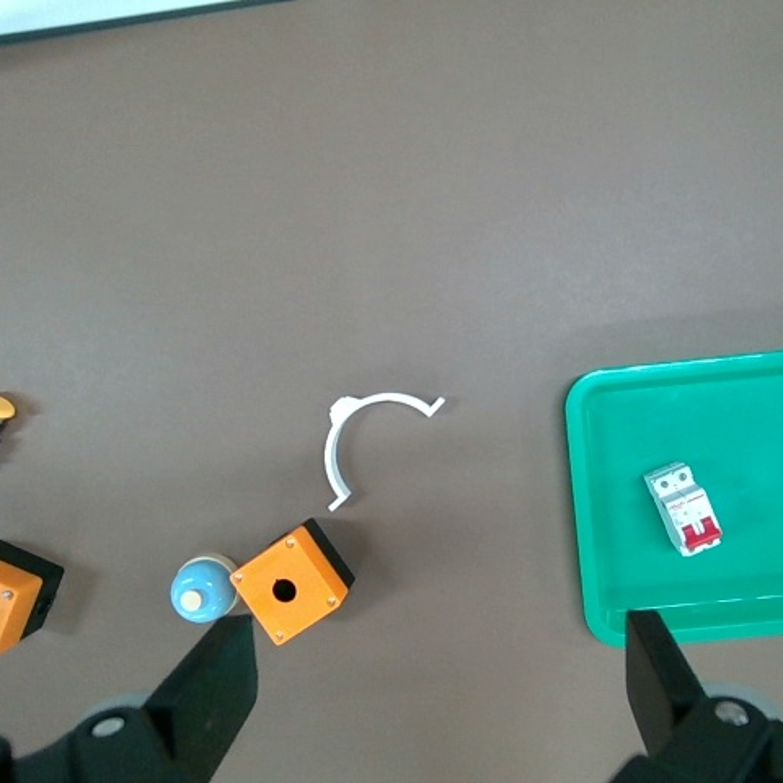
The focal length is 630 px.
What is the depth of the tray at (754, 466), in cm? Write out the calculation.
True size ≈ 26.3 cm
Endpoints: (744, 356), (771, 634)
Size in pixels = √((771 − 744)² + (634 − 356)²) = 279 px
Distance = focal length × true size ÷ size in pixels = 630 × 26.3 ÷ 279 = 59.4 cm
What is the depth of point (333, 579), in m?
0.570
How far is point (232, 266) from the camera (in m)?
0.605
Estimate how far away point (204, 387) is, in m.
0.614
